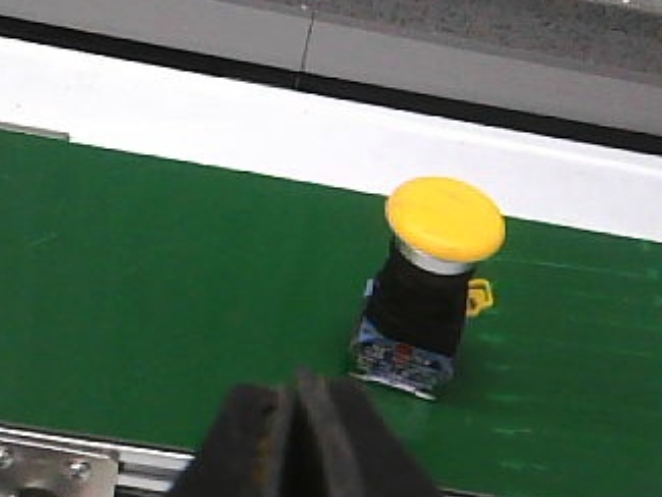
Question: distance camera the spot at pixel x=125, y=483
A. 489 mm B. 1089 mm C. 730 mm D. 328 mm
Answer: D

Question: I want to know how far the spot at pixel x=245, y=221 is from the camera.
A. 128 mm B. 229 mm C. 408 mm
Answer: C

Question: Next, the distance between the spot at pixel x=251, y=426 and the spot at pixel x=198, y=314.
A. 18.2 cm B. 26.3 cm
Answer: B

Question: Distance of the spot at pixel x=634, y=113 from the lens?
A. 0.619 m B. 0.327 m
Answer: A

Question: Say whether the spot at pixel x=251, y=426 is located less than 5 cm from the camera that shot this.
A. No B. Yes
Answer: A

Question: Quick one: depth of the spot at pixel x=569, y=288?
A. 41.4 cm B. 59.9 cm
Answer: A

